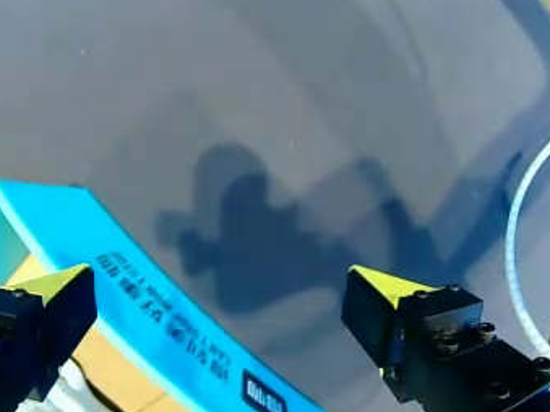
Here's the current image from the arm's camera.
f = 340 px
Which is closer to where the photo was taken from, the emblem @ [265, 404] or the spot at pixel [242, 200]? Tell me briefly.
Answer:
Closer: the emblem @ [265, 404]
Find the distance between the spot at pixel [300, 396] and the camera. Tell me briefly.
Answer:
About 329 mm from the camera.
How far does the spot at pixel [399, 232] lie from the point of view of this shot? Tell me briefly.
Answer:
About 338 mm from the camera.
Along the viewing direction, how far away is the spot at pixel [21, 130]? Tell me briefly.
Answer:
Depth: 302 mm.
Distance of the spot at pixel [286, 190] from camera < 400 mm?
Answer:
Yes
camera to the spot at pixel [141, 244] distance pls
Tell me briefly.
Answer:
The depth is 317 mm.
